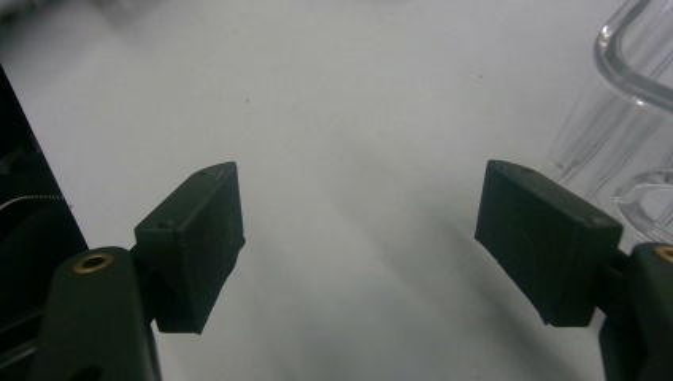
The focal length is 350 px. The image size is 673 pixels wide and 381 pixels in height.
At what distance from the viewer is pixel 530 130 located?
129 millimetres

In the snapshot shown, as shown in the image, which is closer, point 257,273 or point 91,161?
point 257,273

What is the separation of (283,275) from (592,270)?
104mm

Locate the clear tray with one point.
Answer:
(627,102)

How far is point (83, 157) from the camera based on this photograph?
20.4cm

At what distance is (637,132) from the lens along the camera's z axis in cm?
11.5

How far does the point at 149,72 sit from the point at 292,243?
153 millimetres

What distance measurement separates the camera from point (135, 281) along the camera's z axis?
0.06m

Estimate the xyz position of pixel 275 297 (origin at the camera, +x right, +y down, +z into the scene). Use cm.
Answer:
(-2.4, 4.3, 13.8)

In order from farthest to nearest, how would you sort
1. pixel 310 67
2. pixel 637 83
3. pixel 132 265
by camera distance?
pixel 310 67, pixel 637 83, pixel 132 265

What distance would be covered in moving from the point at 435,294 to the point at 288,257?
59 mm

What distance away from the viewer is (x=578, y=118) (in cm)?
12.5

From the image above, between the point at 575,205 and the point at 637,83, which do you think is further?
the point at 637,83

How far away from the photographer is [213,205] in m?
0.08

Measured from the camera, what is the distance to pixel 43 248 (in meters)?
0.20

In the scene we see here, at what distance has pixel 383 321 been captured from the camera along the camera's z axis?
0.12m

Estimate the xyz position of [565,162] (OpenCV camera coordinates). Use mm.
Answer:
(80, -10, 120)

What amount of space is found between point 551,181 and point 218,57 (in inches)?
7.16
